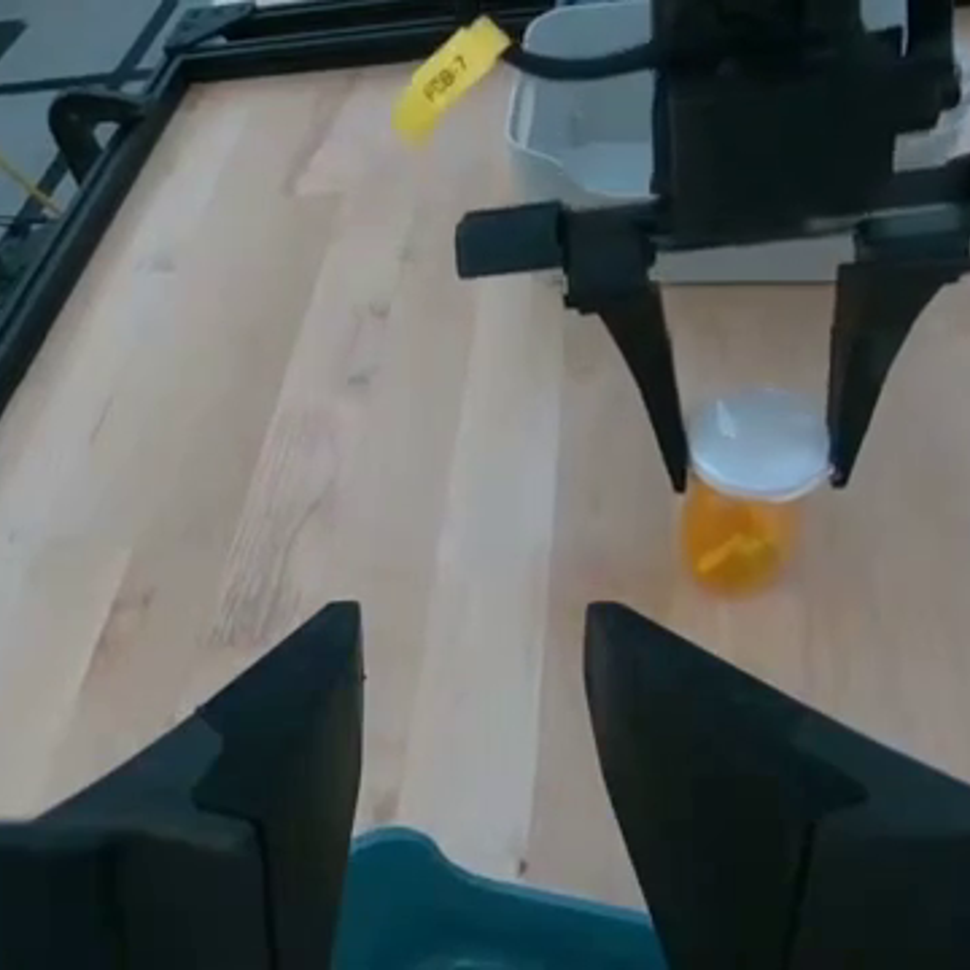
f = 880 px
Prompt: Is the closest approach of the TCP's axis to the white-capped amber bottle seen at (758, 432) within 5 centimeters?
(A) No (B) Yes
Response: (A)

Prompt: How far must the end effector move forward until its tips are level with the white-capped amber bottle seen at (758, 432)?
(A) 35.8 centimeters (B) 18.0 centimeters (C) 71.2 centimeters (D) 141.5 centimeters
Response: (B)

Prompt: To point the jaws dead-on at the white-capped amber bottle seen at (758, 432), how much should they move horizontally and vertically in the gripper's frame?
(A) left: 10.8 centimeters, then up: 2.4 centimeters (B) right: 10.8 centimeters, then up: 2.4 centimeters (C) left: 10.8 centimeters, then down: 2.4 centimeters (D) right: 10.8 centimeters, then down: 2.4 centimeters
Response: (D)

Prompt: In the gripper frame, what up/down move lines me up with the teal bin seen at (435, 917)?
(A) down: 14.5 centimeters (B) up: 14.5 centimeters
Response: (A)

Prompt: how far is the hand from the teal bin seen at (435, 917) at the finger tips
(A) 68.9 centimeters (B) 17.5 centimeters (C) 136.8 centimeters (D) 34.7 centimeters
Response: (B)

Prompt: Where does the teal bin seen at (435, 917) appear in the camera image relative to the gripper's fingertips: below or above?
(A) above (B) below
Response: (B)

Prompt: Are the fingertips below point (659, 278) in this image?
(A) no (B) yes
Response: (B)

